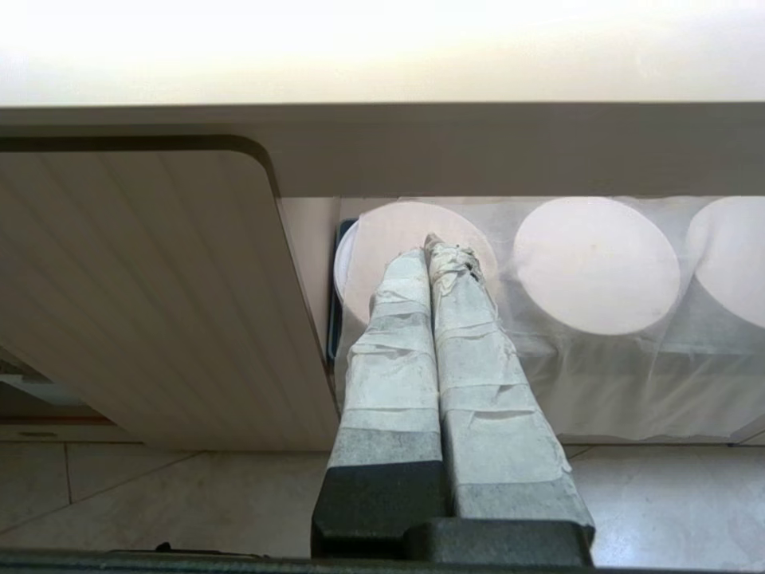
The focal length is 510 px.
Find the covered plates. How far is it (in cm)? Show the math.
Pixel: (595, 267)
Endpoints: (512, 258), (681, 273)
Span in the image = √((681 − 512)² + (273 − 258)²) = 170 px
Real span ≈ 24.7 cm
Depth = focal length × real span ÷ span in the image = 510 × 24.7 ÷ 170 = 74.1 cm
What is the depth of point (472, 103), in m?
0.323
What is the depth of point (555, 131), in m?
0.344
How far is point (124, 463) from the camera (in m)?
1.097
